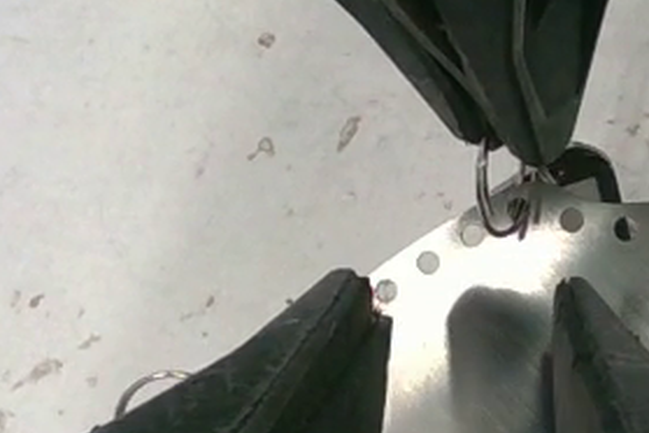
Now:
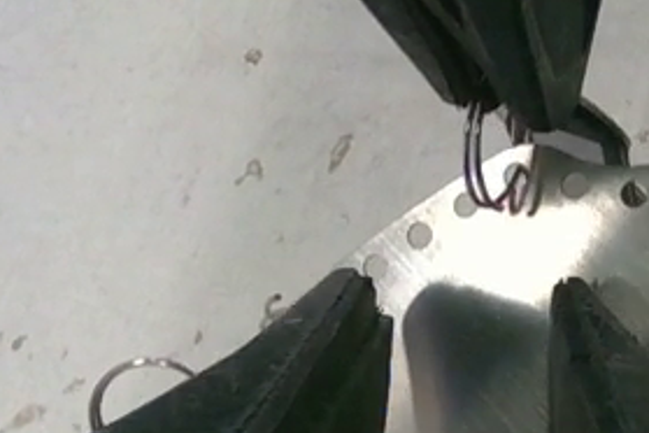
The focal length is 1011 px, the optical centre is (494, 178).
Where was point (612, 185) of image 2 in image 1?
moved
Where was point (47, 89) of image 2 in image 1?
[65, 62]
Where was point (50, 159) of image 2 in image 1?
[67, 129]
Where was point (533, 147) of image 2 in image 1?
moved
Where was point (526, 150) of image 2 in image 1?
moved
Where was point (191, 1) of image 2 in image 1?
out of view
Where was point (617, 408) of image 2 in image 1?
on the gripper
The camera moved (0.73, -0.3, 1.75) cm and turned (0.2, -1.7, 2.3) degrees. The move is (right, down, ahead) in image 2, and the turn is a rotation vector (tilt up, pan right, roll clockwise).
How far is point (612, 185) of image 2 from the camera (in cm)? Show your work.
Match in image 1: it moved, so can't triangulate
Estimated depth ≈ 15.6 cm
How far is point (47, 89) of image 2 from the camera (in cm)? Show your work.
Match in image 1: (65, 62)
Lens distortion: small
With the camera's turn undone = (65, 62) rotated by (-0.2, 1.7, -2.3) degrees = (96, 83)
Disparity in x = 96 - 47 = 49 px
Pixels from centre = 96 - 494 = -398 px
Depth = (focal length · move right - pixels from centre · move ahead) / disparity = (1011 · 0.73 - (-398) · 1.75) / 49 = (738.03 - (-696.5)) / 49 = 1434.53 / 49 = 29.3 cm
